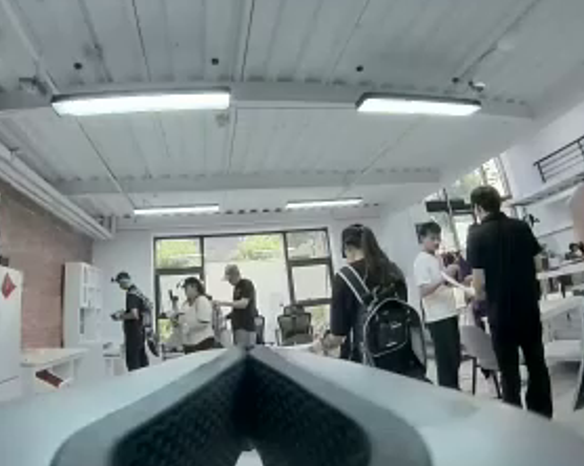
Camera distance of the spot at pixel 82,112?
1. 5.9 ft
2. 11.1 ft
1
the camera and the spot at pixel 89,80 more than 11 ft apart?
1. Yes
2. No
2
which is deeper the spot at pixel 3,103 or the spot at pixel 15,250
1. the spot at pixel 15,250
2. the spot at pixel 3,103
1
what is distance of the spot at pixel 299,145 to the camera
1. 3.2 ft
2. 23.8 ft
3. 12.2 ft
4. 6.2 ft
3
